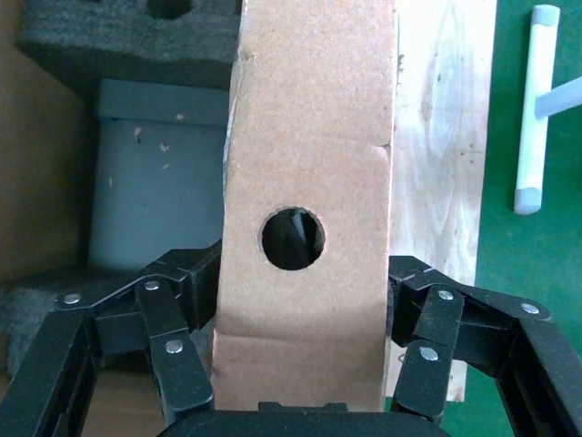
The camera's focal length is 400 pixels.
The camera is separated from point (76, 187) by 18.3in.
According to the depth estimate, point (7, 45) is 13.1in from the camera.
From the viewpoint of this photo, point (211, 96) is 16.5in away.
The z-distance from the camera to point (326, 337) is 4.5in.
